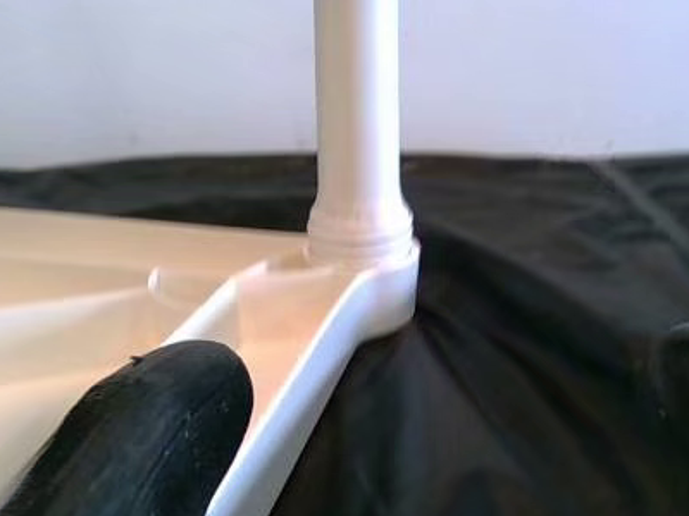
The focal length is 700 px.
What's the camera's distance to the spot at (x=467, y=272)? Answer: 33.5 centimetres
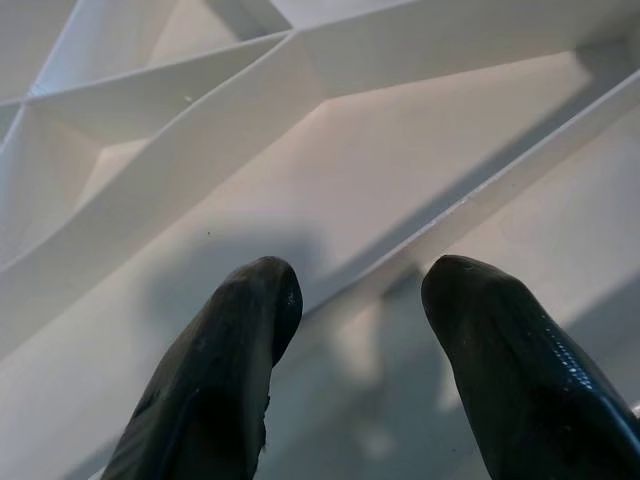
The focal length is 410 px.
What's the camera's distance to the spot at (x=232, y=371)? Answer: 6.3 centimetres
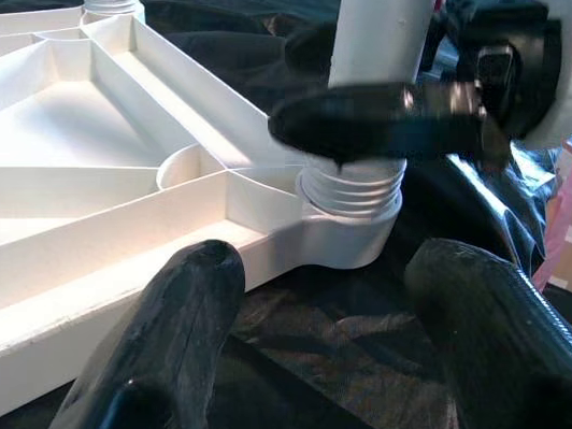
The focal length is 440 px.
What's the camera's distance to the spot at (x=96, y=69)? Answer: 30.7 centimetres
